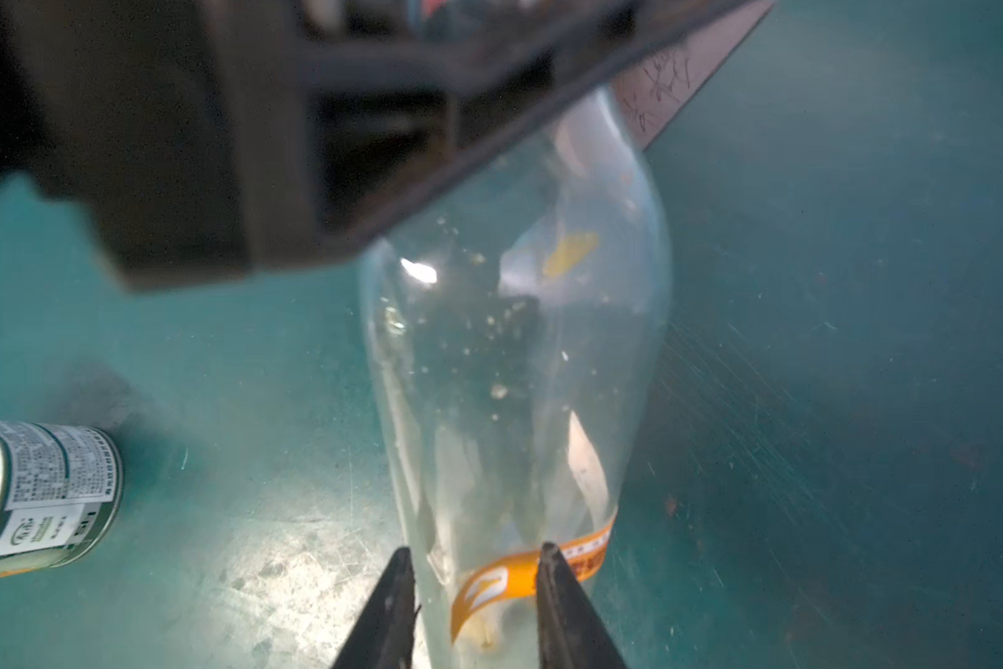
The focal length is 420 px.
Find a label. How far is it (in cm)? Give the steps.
Pixel: (61, 459)
Edge pixels: (47, 425), (54, 504)
Size in pixels = √((54 - 47)² + (504 - 425)²) = 79 px
Actual size ≈ 4.3 cm
Distance from the camera = focal length × actual size / size in pixels = 420 × 4.3 / 79 = 22.9 cm
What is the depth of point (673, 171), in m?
0.263
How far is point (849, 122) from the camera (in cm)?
25.6
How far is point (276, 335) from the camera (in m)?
0.272
